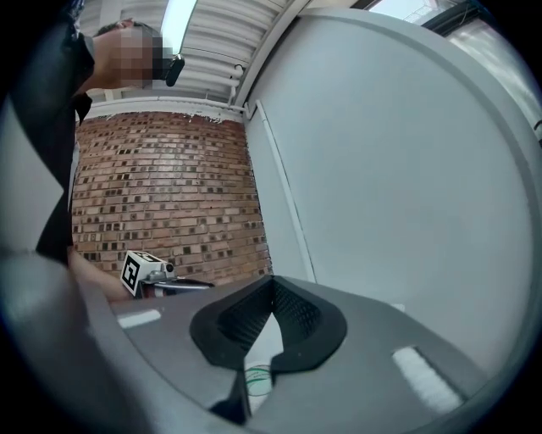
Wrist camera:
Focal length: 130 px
What's the depth of the spot at x=236, y=127 in this frame? A rough figure will do.

Maybe 124 centimeters.

how much behind the spot at x=300, y=194 is the spot at x=227, y=155
A rough figure will do.

The gap is 40 centimeters.

What depth does the camera see the spot at x=300, y=208 at? A rough figure will do.

Estimated at 67 centimeters.

Length of the straight line joining the spot at x=240, y=97 and the spot at x=236, y=127? A rough figure will do.

Just about 41 centimeters.

Does the spot at x=268, y=269 sit beyond the 200 centimeters mark from the camera? True or false?

false

How far is the spot at x=240, y=97 from where the picture was taken? A rough figure will do.

The camera is 118 centimeters from the spot at x=240, y=97.

I want to know how far the spot at x=222, y=134 is from the camera. A rough figure will do.

The spot at x=222, y=134 sits about 111 centimeters away.

How far from the spot at x=222, y=134 is the spot at x=227, y=155? A rough figure will do.

About 29 centimeters apart.

